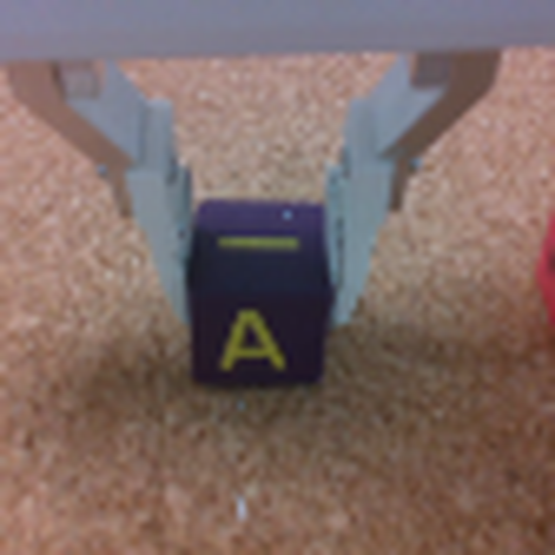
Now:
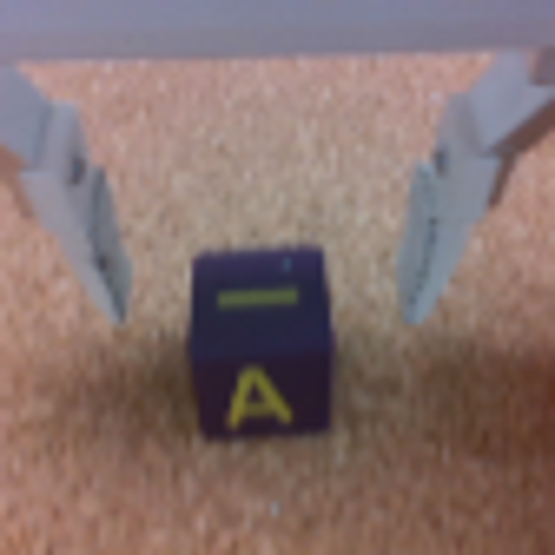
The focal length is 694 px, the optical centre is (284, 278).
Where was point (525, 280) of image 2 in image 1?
[487, 218]
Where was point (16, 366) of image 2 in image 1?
[4, 290]
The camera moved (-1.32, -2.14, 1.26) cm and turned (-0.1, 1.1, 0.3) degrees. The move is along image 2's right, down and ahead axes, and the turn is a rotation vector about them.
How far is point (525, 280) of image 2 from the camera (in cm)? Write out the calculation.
Same point in image 1: (487, 218)
Lens distortion: small
With the camera's turn undone = (487, 218) rotated by (0.1, -1.1, -0.3) degrees = (472, 216)
Parallax in y = 216 - 280 = -64 px
Pixels from centre = 216 - 278 = -62 px
Depth = (focal length * move down - pixels from centre * move ahead) / parallax = (694 * (-2.14) - (-62) * 1.26) / (-64) = (-1485.16 - (-78.12)) / (-64) = -1407.04 / (-64) = 22.0 cm
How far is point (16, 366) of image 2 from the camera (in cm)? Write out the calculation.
Same point in image 1: (4, 290)
Lens distortion: small
With the camera's turn undone = (4, 290) rotated by (0.1, -1.1, -0.3) degrees = (-12, 290)
Parallax in y = 290 - 366 = -76 px
Pixels from centre = 290 - 278 = 12 px
Depth = (focal length * move down - pixels from centre * move ahead) / parallax = (694 * (-2.14) - 12 * 1.26) / (-76) = (-1485.16 - 15.12) / (-76) = -1500.28 / (-76) = 19.7 cm
